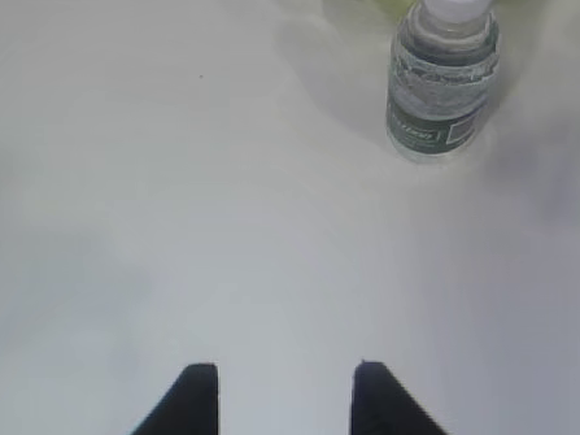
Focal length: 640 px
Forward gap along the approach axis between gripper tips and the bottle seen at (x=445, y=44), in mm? 226 millimeters ahead.
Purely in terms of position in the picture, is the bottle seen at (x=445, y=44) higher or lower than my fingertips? In the picture, the bottle seen at (x=445, y=44) appears higher than the fingertips.
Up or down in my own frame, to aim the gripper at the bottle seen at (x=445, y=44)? It's up.
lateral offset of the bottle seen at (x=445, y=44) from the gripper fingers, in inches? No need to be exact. About 3 inches to the right.
